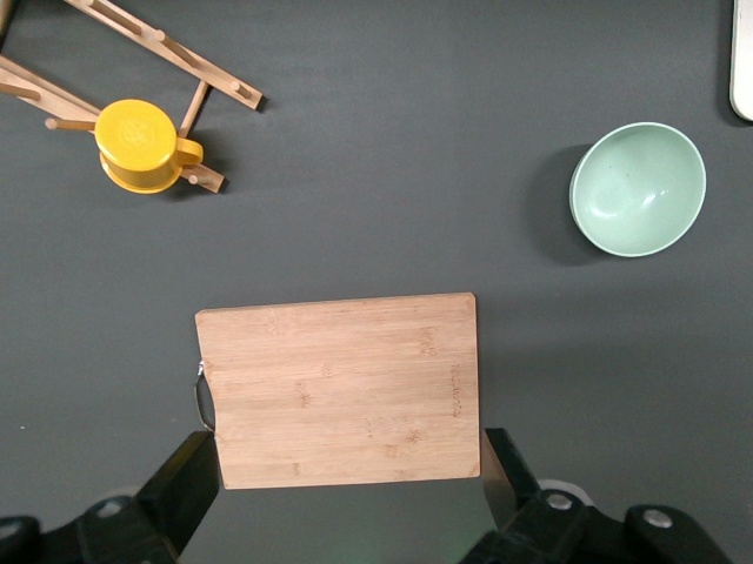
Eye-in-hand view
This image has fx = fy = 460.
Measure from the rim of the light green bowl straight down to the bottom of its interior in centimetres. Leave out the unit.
4.9
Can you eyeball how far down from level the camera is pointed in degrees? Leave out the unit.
79
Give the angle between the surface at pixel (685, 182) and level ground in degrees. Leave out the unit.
58
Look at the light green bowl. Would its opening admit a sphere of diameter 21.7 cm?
No.
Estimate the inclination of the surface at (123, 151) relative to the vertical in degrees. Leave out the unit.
62
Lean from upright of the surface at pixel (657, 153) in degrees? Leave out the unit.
34
